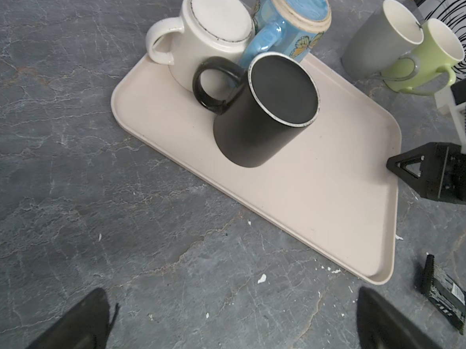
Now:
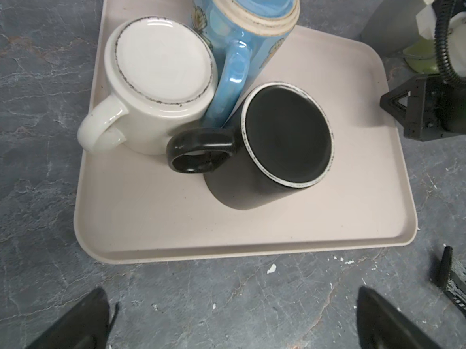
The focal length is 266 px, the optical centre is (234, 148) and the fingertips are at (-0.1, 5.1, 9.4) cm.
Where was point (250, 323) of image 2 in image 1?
[242, 332]
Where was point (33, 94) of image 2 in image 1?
[38, 119]
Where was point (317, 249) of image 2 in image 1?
[305, 259]
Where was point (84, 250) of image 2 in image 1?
[84, 263]
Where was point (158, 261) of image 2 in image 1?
[154, 272]
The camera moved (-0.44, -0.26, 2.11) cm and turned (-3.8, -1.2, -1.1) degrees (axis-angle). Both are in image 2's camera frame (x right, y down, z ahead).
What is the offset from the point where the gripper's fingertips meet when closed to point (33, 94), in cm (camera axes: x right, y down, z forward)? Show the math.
Match in image 1: (38, 119)
Lens distortion: small
Corrected for the turn = (38, 119) rotated by (3.8, 1.2, 1.1) degrees = (45, 98)
Shift in x = 45 − 33 = 12 px
Pixels from centre = 45 − 234 = -189 px
Depth = (focal length × move right − pixels from centre × move ahead) ÷ shift = (266 × (-0.44) − (-189) × 2.11) ÷ 12 = (-117.04 − (-398.79)) ÷ 12 = 281.75 ÷ 12 = 23.5 cm
Right of the camera ≈ -17.8 cm
Down from the camera ≈ -4.5 cm
Offset = (right, down, depth) − fingertips = (-17.8, -4.5, 23.5) − (-0.1, 5.1, 9.4) = (-17.7, -9.6, 14.1) cm
Between the fingers? no
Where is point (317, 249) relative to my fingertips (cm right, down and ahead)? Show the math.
Match in image 1: (305, 259)
Lens distortion: small, but non-square pixels can throw off triangulation
Depth by eye ≈ 26.8 cm
Right of the camera ≈ 8.3 cm
Down from the camera ≈ 9.5 cm
Offset = (right, down, depth) − fingertips = (8.3, 9.5, 26.8) − (-0.1, 5.1, 9.4) = (8.4, 4.4, 17.4) cm
Between the fingers? no
